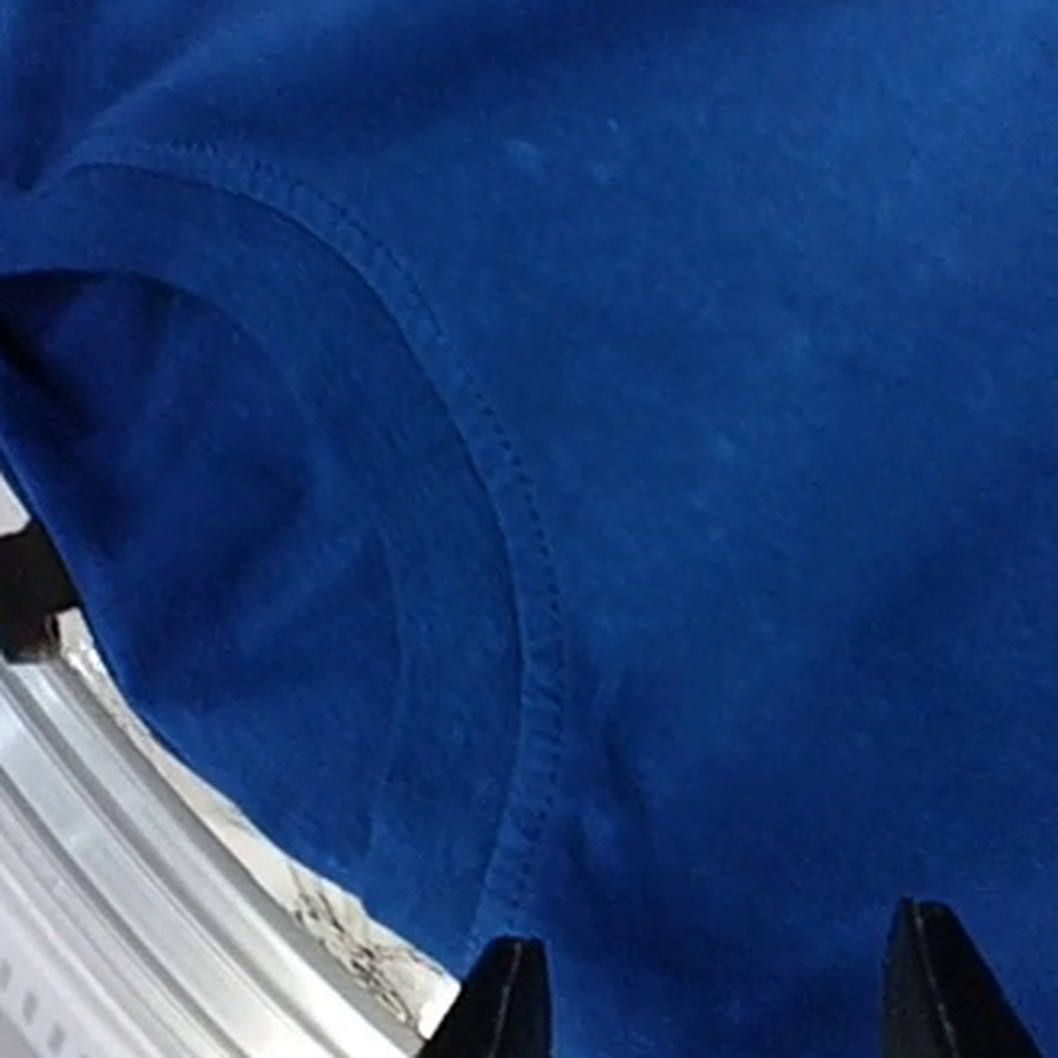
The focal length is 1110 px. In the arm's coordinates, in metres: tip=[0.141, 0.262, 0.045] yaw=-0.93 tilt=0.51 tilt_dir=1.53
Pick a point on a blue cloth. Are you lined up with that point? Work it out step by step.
Blue cloth: at (747, 358)
Going straight down, the gripper lands at: (795, 829)
Offset right in the picture: about -0.007 m
Offset up in the picture: about 0.055 m
Picture right, in the arm's axes = (cos(yaw), sin(yaw)) = (cos(-0.93), sin(-0.93)) = (0.598, -0.802)
Picture up, in the arm's axes = (-sin(yaw), cos(yaw)) = (0.802, 0.598)
Move = offset right * picture right + offset up * picture up = -0.007 * (0.598, -0.802) + 0.055 * (0.802, 0.598) = (0.040, 0.039) m
Target = tip + move = (0.141, 0.262) + (0.040, 0.039) = (0.181, 0.301) m
Length of the move = sqrt(0.040^2 + 0.039^2) = 0.056 m
Lined up (within 0.02 m)? 0.056 >= 0.02, so no
